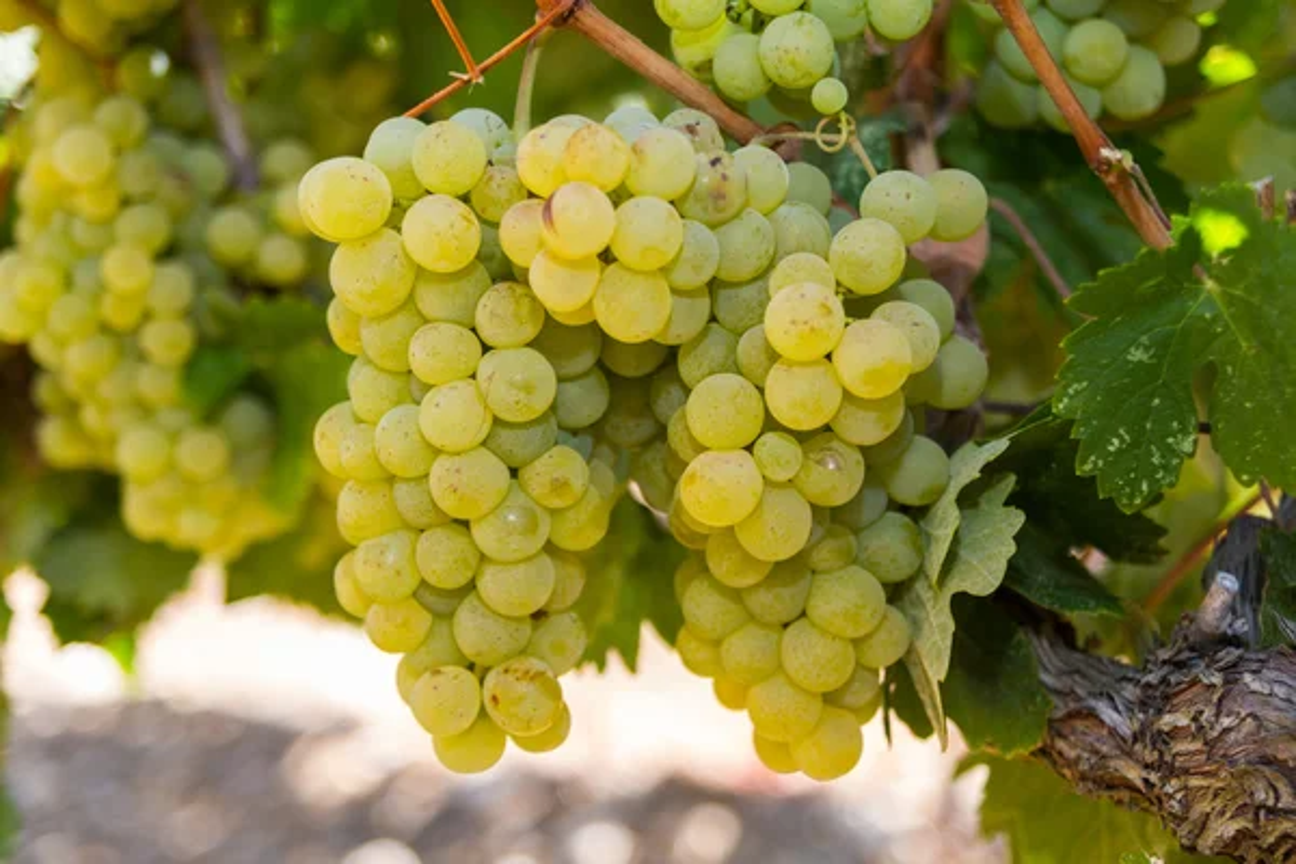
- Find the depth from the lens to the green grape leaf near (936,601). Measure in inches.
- ~16.5 in
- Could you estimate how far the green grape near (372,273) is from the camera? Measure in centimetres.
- ~39.7 cm
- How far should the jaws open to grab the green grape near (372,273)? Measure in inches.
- ~0.6 in
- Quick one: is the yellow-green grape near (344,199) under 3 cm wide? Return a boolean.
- true
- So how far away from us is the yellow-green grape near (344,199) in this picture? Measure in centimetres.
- ~38.8 cm
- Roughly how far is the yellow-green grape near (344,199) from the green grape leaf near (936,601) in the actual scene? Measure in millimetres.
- ~149 mm
